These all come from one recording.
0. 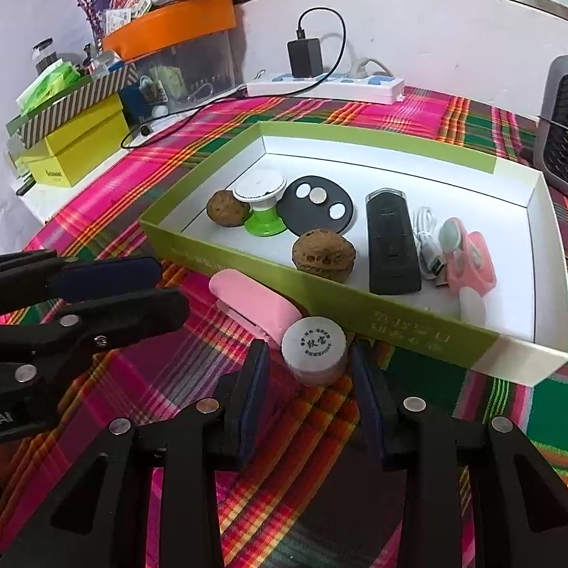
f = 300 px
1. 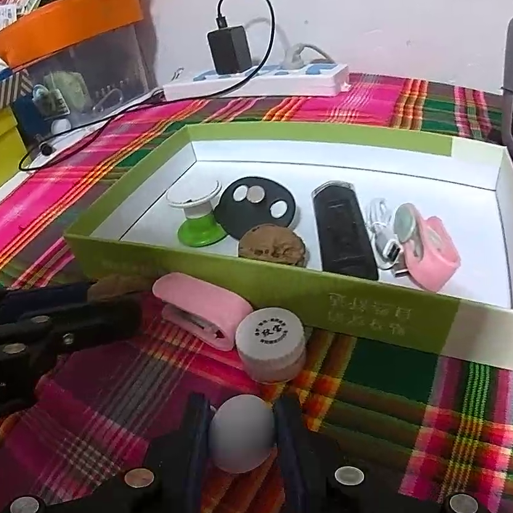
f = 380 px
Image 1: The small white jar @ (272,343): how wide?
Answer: 1.0 inches
